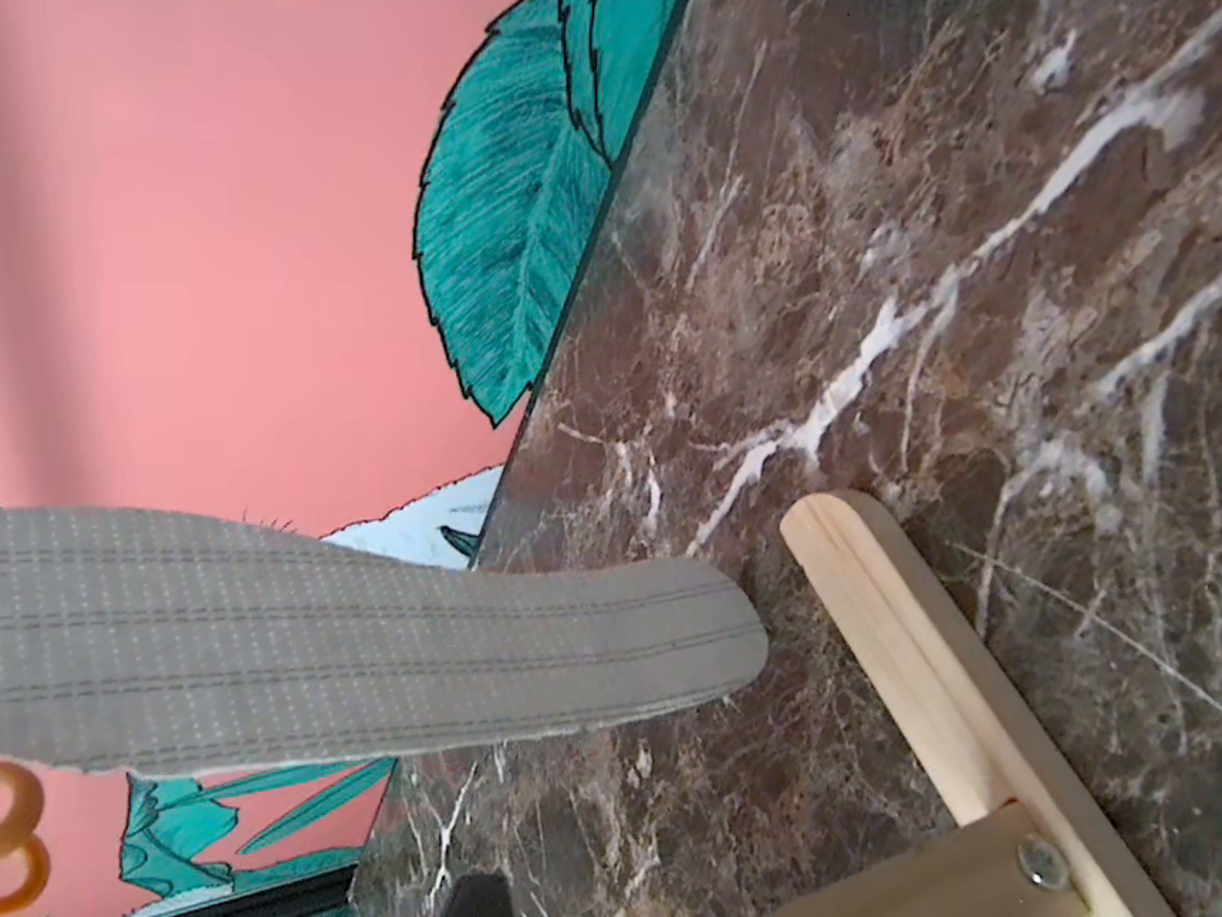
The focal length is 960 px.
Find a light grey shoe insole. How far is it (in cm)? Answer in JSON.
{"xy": [93, 640], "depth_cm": 20.7}
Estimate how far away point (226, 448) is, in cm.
48.7
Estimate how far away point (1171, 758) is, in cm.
20.7
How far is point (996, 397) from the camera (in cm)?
23.9
